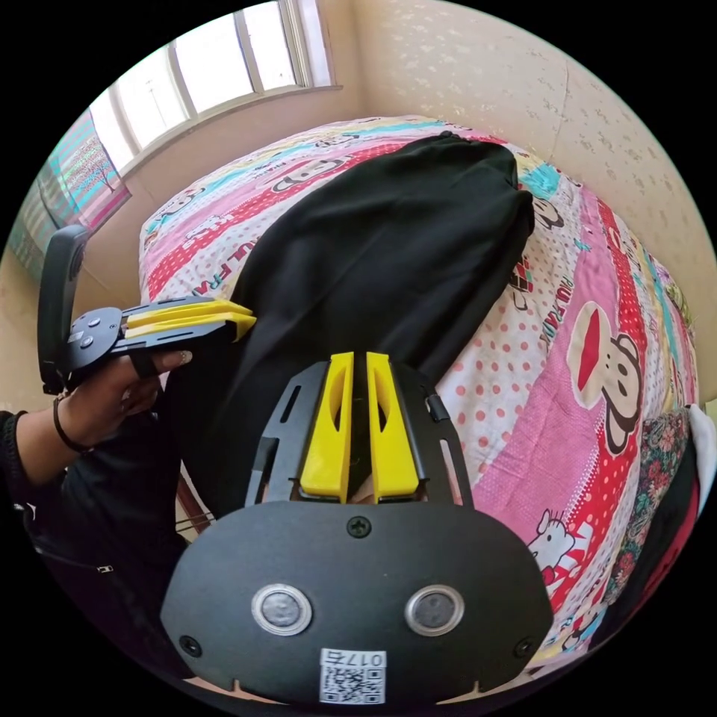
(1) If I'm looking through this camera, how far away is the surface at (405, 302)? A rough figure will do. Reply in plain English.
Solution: 0.16 metres, roughly.
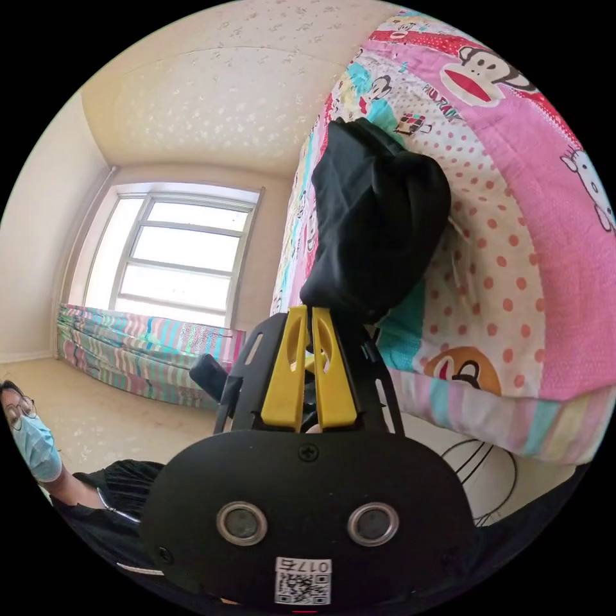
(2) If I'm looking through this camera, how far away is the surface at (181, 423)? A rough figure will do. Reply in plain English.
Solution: 0.87 metres, roughly.
